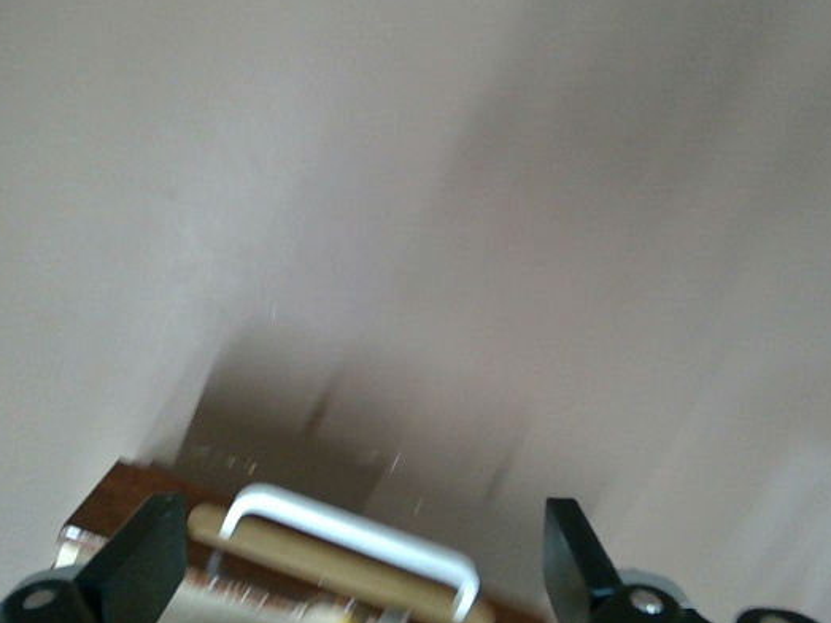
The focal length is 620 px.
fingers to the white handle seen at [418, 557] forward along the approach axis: 21.1 centimetres
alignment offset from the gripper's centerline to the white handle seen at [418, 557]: Right by 1.8 centimetres, down by 13.5 centimetres
